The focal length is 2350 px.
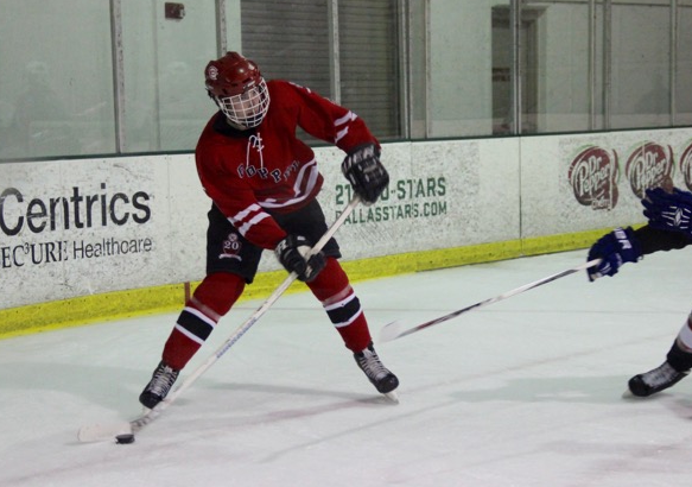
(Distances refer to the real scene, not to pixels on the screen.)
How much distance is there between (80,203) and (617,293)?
2631mm

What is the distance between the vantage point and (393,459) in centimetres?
596

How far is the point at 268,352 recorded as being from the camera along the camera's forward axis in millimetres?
9023

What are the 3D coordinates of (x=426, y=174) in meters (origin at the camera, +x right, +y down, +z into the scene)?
(0.48, -0.42, 14.13)

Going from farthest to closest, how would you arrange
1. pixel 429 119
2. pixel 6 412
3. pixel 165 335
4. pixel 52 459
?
pixel 429 119, pixel 165 335, pixel 6 412, pixel 52 459

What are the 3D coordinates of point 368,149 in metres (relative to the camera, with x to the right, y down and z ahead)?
(0.07, -0.27, 6.81)

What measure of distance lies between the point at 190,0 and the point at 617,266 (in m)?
7.01

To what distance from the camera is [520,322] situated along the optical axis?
9.97 m

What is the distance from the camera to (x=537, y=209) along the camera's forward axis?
15.3 metres

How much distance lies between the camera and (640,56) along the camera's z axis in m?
17.9

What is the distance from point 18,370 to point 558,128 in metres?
8.71

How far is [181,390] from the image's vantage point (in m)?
6.52

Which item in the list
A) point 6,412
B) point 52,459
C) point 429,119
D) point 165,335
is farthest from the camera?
point 429,119

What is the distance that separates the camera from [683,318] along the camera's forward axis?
9955 mm

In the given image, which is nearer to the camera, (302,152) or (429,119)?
(302,152)

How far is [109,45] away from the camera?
12.2 meters

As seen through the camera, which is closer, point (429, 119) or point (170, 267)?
point (170, 267)

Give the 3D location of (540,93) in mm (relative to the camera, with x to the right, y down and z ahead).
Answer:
(1373, -1059, 16612)

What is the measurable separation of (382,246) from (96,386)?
5.66m

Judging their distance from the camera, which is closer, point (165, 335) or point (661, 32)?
point (165, 335)

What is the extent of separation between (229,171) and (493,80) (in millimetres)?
9418

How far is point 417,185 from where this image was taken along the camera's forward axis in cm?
1401

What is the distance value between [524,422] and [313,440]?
629mm
